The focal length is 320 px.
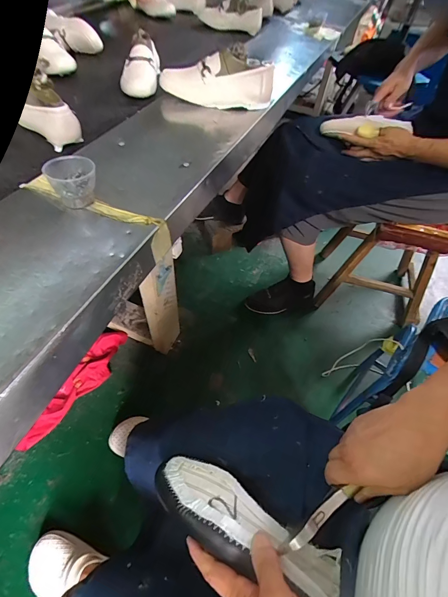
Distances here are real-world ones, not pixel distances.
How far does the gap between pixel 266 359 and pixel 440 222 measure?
648mm

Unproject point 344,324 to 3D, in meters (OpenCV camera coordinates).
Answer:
(0.461, 0.100, 1.209)

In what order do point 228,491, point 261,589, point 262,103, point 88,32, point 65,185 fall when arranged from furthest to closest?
point 88,32 > point 262,103 > point 65,185 > point 228,491 > point 261,589

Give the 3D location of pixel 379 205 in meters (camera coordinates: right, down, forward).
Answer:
(0.401, -0.239, 0.815)

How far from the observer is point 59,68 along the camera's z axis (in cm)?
81.1

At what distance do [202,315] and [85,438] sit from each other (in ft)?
1.74

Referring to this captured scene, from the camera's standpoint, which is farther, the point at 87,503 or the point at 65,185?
the point at 87,503

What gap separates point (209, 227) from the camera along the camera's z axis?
1.34 meters

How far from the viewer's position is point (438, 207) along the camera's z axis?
819 millimetres

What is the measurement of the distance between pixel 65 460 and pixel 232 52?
107.3cm

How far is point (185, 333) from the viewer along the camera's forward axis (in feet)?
3.66

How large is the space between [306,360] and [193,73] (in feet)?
2.90

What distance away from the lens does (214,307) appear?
3.926 ft

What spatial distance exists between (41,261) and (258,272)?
3.337 feet

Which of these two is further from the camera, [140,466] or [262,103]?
[262,103]

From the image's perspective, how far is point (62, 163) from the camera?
0.44 m

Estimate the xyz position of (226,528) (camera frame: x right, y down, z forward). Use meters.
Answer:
(0.003, 0.238, 0.327)

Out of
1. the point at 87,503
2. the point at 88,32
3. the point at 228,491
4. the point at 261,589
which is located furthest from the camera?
the point at 88,32

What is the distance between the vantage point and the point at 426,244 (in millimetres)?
903

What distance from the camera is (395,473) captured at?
29.9 cm

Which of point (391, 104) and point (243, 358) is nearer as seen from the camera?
point (391, 104)

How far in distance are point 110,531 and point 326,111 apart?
2.56 m

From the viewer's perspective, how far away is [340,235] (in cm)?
129.2
